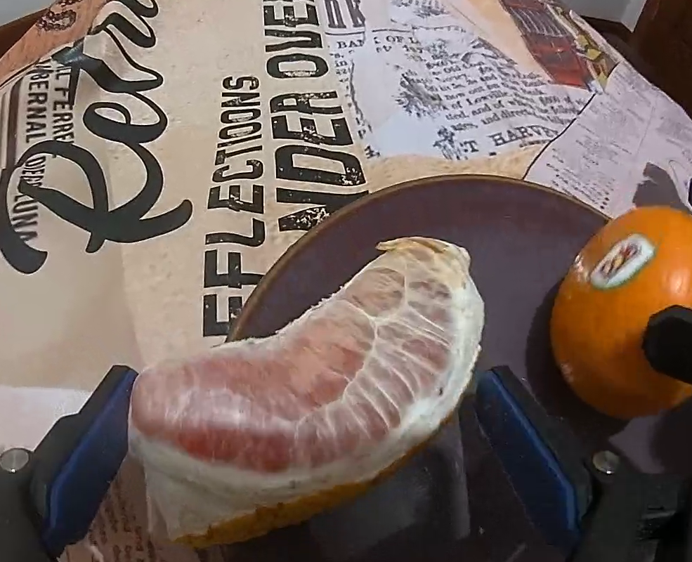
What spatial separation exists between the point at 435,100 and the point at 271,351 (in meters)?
0.192

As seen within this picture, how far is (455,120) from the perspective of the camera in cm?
22.6

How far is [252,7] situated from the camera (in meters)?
0.277

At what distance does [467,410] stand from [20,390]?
0.144 metres

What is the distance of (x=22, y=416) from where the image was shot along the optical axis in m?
0.102

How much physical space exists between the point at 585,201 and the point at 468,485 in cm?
13.7

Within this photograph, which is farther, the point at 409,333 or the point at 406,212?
the point at 406,212

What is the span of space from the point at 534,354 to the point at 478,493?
5.2cm

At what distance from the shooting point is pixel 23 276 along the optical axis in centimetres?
13.2

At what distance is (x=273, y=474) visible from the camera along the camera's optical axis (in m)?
0.093

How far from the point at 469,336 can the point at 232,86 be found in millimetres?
209

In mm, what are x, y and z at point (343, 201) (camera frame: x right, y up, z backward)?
(-1, 34, -185)

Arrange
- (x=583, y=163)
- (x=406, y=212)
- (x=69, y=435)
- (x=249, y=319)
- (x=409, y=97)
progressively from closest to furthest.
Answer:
(x=69, y=435) < (x=249, y=319) < (x=406, y=212) < (x=583, y=163) < (x=409, y=97)

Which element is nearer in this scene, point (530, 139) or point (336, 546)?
point (336, 546)

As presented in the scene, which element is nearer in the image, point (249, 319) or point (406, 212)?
point (249, 319)

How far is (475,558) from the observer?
0.107m

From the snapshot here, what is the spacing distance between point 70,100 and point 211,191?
0.451 ft

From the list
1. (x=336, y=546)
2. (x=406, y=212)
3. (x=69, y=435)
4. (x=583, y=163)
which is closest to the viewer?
(x=69, y=435)

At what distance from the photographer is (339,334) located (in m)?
0.117

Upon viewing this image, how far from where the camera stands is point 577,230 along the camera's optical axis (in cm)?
15.6

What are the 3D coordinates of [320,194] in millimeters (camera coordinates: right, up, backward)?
(-11, 37, -183)

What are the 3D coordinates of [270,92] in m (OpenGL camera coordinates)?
(-0.044, 0.114, -0.241)

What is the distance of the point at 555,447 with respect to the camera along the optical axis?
2.99 inches
